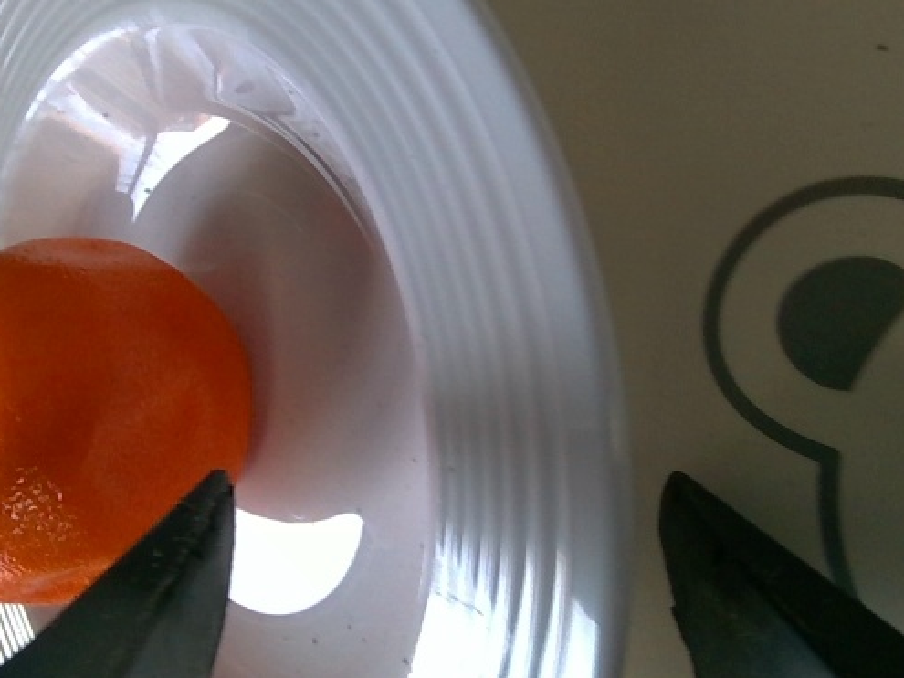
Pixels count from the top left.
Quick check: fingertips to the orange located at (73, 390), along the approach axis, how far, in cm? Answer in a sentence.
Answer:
Along the gripper's pointing direction, the orange located at (73, 390) lies ahead of the fingertips by 2.6 cm.
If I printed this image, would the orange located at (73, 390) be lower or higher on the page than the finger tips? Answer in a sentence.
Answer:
The orange located at (73, 390) is higher in the image.
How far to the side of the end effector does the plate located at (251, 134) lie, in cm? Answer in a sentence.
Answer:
I need to move sideways to line up with the plate located at (251, 134), and the move is 3.5 cm to the left.
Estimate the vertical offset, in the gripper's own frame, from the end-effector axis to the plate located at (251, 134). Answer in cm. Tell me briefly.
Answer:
Go 3.0 cm up.
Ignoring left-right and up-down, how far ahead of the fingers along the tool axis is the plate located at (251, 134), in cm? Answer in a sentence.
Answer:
The fingertips would draw level with the plate located at (251, 134) after a forward move of 7.3 cm.
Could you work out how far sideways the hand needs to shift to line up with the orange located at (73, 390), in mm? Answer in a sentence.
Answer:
In the left-right direction, the orange located at (73, 390) is displaced from the claw by 61 mm to the left.
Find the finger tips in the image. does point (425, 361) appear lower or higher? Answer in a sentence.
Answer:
In the image, point (425, 361) appears higher than the finger tips.
